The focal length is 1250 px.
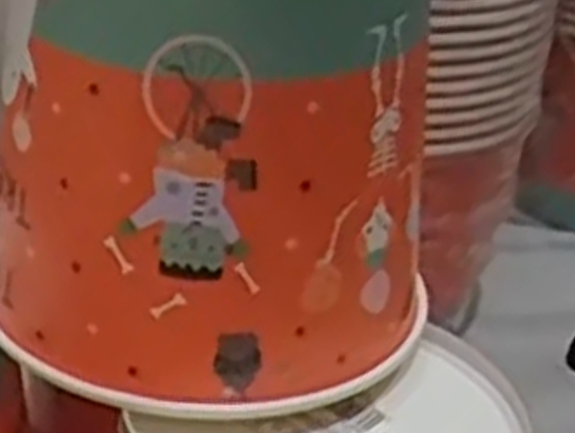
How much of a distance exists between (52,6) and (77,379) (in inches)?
4.64

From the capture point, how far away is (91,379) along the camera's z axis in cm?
39.2

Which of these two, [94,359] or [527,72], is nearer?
[94,359]

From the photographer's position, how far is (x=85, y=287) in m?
0.384

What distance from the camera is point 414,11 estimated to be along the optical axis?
0.382m

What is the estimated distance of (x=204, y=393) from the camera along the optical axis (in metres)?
0.388

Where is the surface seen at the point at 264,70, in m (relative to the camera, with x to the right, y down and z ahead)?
(-0.007, -0.041, 0.355)

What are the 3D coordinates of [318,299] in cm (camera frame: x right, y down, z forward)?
(1.0, 2.6, 38.9)

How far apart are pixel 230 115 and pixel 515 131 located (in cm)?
30.1

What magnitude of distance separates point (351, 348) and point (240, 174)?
7.5cm

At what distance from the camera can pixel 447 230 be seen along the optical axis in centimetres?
63.2

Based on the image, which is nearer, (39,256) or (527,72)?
(39,256)

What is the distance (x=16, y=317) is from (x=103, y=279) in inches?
1.74

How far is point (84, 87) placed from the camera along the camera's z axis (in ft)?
1.191

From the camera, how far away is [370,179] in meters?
0.387

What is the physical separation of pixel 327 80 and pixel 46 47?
0.275 feet

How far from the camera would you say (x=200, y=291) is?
14.80 inches

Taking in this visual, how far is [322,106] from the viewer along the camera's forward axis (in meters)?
0.364

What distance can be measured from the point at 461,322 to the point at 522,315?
0.168ft

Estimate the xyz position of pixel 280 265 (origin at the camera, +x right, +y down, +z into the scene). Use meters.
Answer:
(-0.002, 0.015, 0.379)
